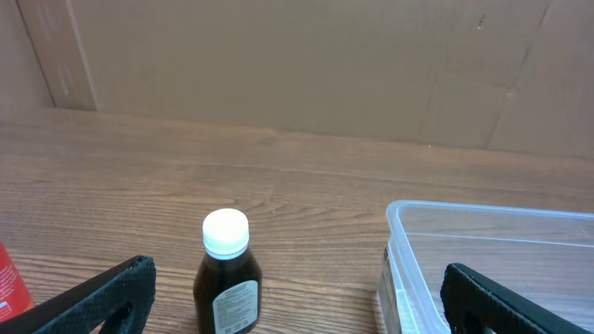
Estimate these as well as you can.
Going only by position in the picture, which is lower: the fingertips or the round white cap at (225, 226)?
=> the fingertips
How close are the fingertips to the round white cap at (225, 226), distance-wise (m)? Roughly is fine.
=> 0.11 meters
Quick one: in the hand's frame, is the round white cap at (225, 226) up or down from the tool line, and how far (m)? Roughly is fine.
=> down: 0.05 meters
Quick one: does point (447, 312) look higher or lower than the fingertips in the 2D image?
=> lower
